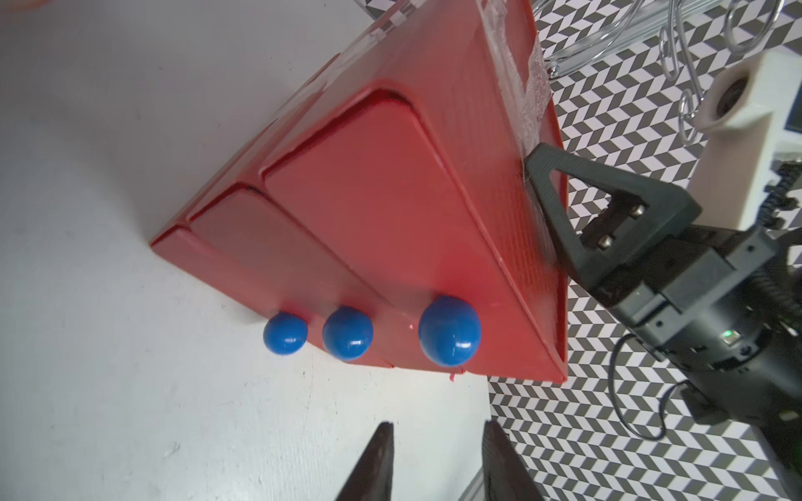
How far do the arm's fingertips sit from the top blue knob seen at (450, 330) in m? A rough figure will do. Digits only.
0.04
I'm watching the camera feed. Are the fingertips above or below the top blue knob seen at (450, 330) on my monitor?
below
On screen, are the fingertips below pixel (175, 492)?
no
